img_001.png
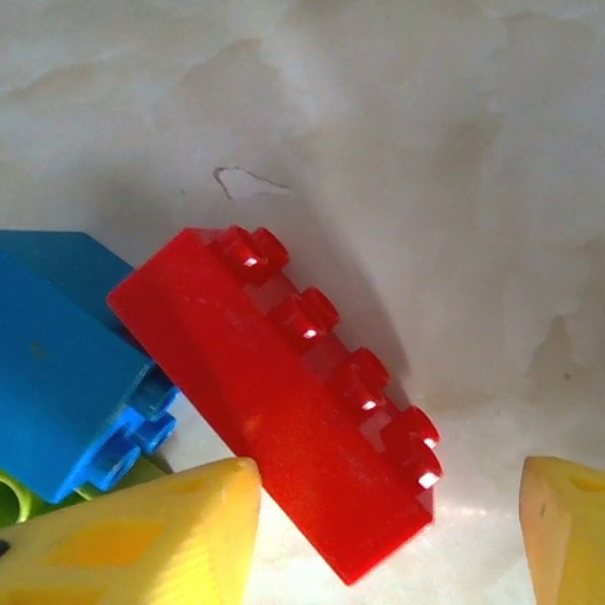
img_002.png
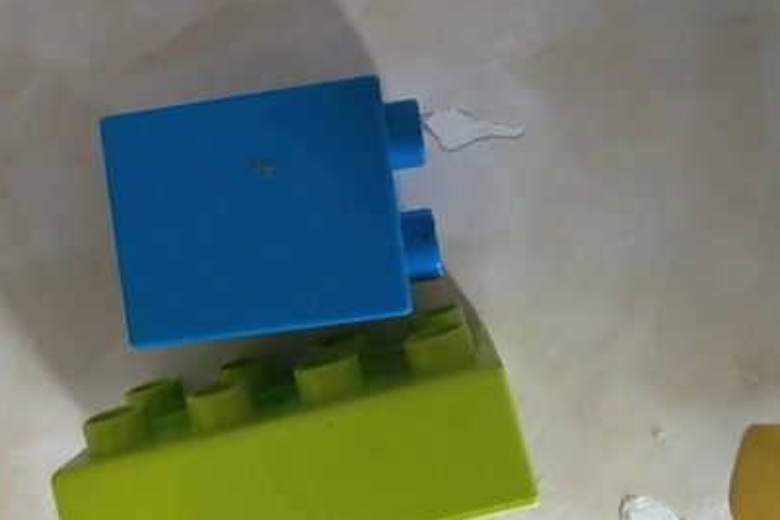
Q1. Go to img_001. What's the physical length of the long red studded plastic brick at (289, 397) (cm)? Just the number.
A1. 6.4

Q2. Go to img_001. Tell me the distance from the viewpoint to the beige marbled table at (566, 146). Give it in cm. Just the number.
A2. 11.4

